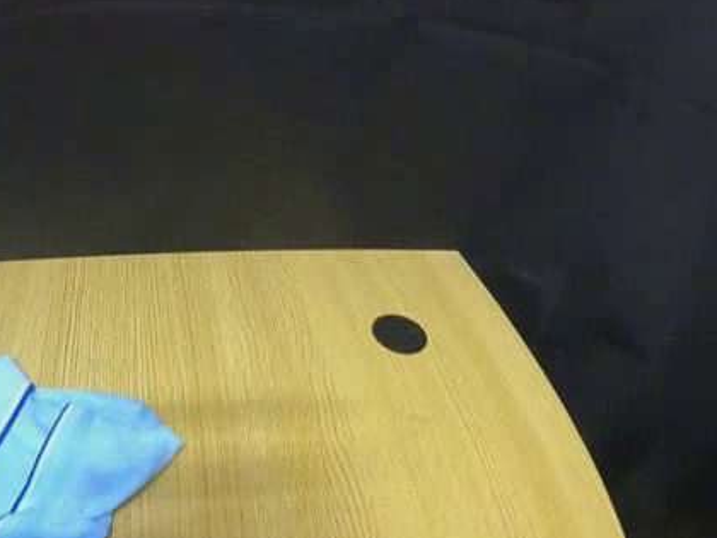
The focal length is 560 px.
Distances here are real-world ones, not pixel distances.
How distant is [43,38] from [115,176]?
159mm

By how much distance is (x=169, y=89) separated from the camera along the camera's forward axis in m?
0.398

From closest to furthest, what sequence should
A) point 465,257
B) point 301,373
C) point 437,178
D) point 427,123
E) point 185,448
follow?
point 185,448 < point 301,373 < point 427,123 < point 437,178 < point 465,257

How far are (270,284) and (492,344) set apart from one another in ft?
0.737

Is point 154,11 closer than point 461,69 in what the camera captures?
Yes

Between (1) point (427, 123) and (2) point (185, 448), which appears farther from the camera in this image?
(1) point (427, 123)

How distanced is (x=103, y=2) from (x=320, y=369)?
357mm

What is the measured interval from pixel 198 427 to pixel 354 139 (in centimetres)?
30.8

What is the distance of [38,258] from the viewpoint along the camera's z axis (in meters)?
0.482

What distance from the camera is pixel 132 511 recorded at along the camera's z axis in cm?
28.4

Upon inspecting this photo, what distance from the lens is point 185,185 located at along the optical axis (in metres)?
0.474

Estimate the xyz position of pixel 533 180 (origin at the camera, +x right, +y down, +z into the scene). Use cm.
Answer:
(20.2, -11.0, 57.7)

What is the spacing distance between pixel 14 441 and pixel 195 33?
14.41 inches

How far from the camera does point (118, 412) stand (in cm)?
33.7

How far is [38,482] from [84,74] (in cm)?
34.1

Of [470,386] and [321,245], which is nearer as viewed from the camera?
[470,386]

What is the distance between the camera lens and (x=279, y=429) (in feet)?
1.221

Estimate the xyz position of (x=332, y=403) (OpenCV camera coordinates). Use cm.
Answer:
(-1.7, 11.3, 40.5)

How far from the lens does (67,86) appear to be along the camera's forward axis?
363 mm

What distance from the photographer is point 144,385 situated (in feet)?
1.243

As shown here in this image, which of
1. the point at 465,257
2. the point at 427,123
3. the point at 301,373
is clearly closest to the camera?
the point at 301,373

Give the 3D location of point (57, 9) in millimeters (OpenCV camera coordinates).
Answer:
(-185, -224, 315)

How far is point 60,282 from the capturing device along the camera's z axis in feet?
1.518
